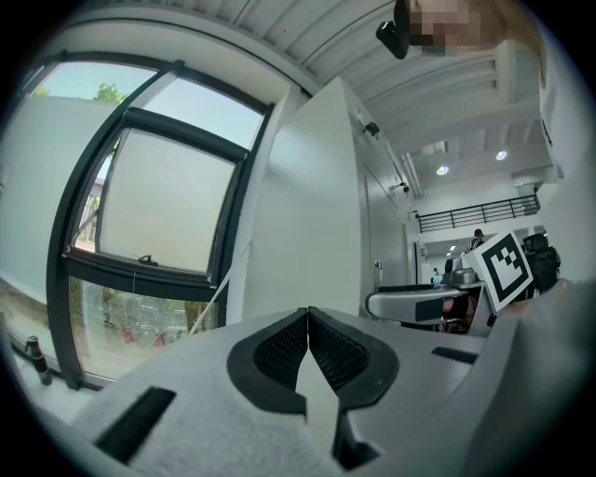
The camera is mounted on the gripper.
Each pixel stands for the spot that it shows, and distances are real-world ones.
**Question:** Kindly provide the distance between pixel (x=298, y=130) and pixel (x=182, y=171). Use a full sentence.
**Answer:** The estimated distance from pixel (x=182, y=171) to pixel (x=298, y=130) is 72.2 cm.

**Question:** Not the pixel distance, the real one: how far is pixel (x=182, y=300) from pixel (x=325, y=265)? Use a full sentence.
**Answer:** The distance from pixel (x=182, y=300) to pixel (x=325, y=265) is 72.9 cm.

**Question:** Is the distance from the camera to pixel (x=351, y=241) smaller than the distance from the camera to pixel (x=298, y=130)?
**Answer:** Yes.

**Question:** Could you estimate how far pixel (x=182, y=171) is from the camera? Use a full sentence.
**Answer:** From where the picture was taken, pixel (x=182, y=171) is about 63.1 cm away.

